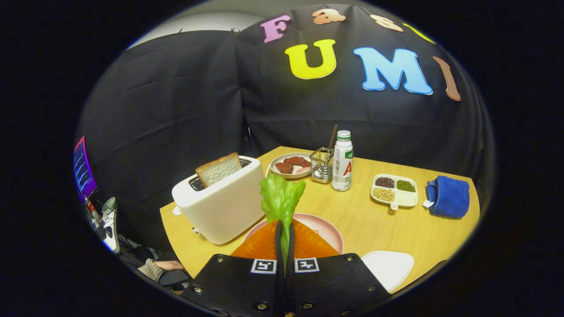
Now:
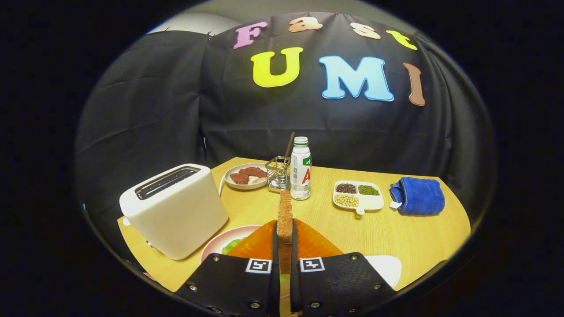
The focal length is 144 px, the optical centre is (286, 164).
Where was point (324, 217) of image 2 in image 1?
[360, 209]
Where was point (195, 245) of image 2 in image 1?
[239, 231]
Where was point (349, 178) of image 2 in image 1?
[389, 172]
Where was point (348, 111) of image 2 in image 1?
[389, 103]
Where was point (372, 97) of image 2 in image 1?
[412, 89]
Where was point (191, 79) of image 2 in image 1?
[227, 73]
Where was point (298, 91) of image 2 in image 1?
[337, 83]
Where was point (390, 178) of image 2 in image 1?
[428, 174]
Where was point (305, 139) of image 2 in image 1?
[347, 133]
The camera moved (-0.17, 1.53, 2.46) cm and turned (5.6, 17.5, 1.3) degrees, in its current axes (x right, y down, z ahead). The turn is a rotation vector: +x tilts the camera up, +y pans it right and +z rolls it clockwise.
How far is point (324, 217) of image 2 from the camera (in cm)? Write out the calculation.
Match in image 1: (360, 209)
Lens distortion: too large to triangulate
Depth by eye: about 35.0 cm
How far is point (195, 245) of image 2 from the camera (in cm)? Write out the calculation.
Match in image 1: (239, 231)
Lens distortion: too large to triangulate
Depth by eye: about 21.2 cm
